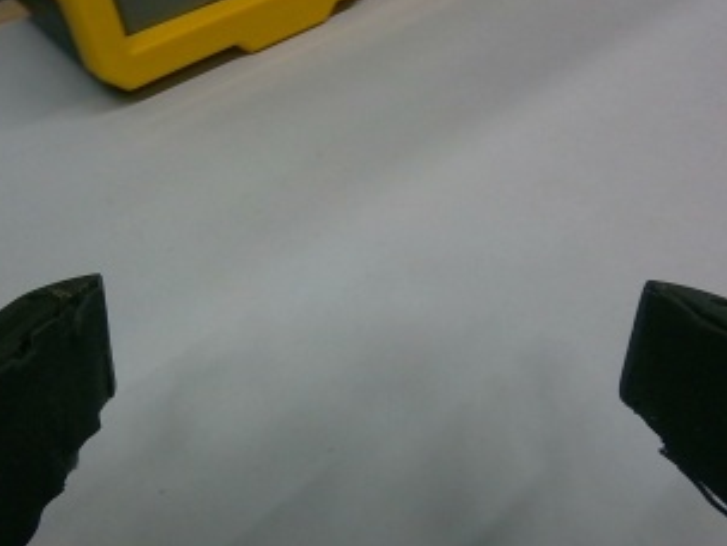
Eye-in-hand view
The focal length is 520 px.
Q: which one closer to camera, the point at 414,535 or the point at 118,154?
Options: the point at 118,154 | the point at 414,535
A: the point at 414,535
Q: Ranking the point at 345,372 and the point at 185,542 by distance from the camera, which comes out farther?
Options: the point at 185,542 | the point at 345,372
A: the point at 345,372
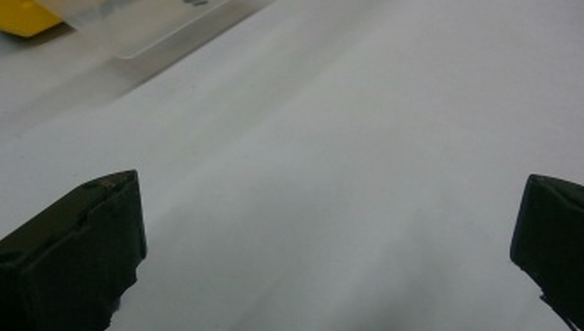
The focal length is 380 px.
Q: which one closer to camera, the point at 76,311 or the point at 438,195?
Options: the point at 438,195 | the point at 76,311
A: the point at 76,311
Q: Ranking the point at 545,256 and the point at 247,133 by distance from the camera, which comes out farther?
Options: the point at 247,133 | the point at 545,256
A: the point at 247,133
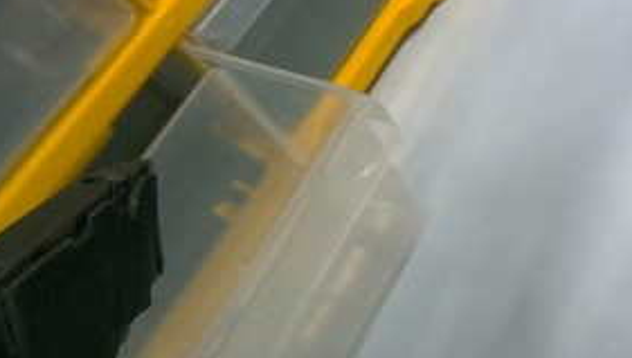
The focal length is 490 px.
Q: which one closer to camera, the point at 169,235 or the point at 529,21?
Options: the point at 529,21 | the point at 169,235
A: the point at 169,235
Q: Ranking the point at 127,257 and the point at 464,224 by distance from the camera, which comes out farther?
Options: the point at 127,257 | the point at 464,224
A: the point at 464,224
